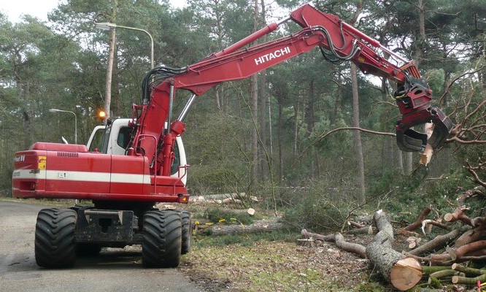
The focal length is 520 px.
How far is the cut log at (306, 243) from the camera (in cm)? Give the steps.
Opposite edges: (296, 242), (314, 242)
Physical size ~ 39.8 cm
Size in pixels = 314 - 296 = 18 px
Depth = focal length * physical size / size in pixels = 520 * 39.8 / 18 = 1149.8 cm
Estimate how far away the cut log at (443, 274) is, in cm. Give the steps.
Opposite edges: (429, 276), (456, 271)
Physical size ~ 34.9 cm
Size in pixels = sqrt((456 - 429)**2 + (276 - 271)**2) = 27 px
Depth = focal length * physical size / size in pixels = 520 * 34.9 / 27 = 672.1 cm
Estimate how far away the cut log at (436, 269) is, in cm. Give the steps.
Opposite edges: (422, 269), (451, 269)
Physical size ~ 36.9 cm
Size in pixels = 451 - 422 = 29 px
Depth = focal length * physical size / size in pixels = 520 * 36.9 / 29 = 661.7 cm
